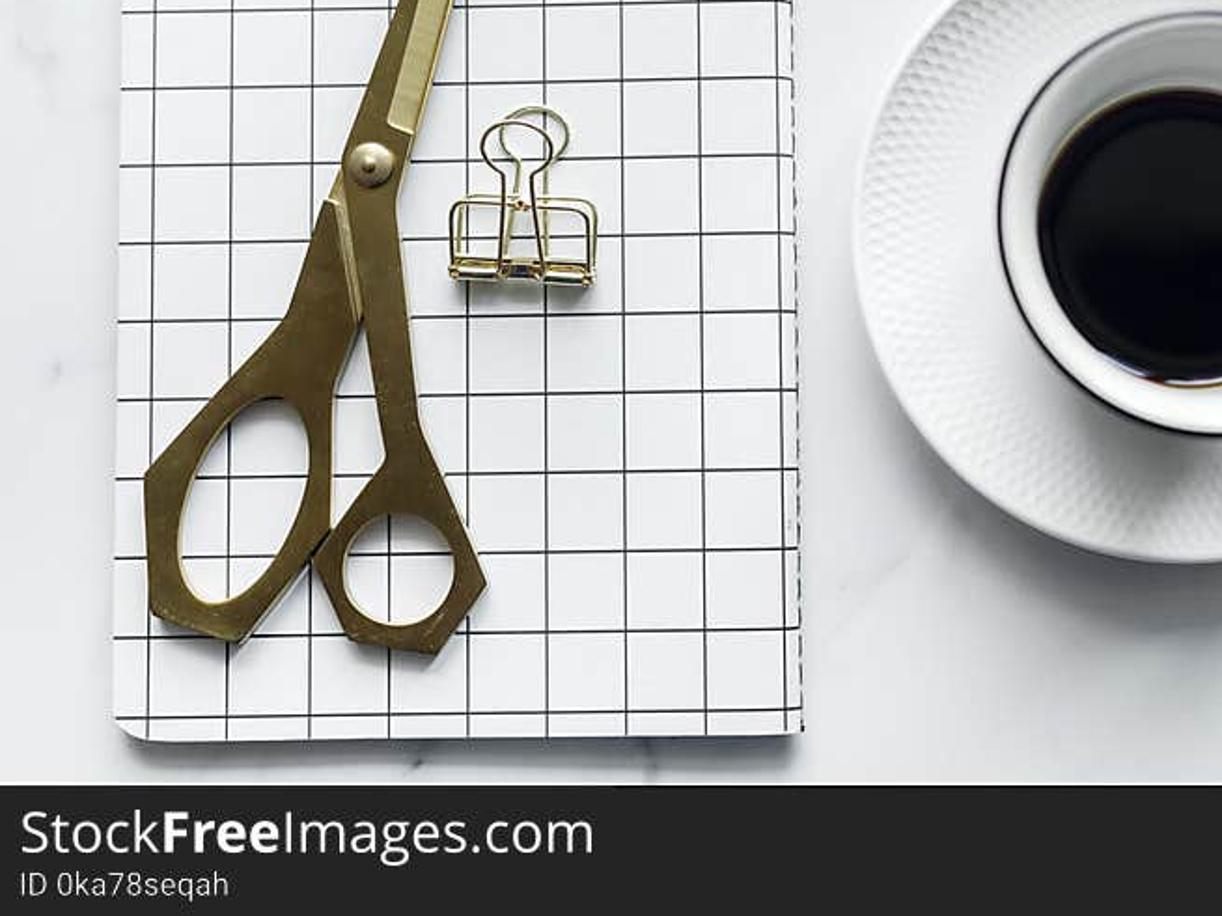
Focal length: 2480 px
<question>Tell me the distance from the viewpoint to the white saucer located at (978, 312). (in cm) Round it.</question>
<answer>51 centimetres.</answer>
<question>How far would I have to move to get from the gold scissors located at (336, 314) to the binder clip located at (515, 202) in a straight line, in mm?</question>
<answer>44 millimetres.</answer>
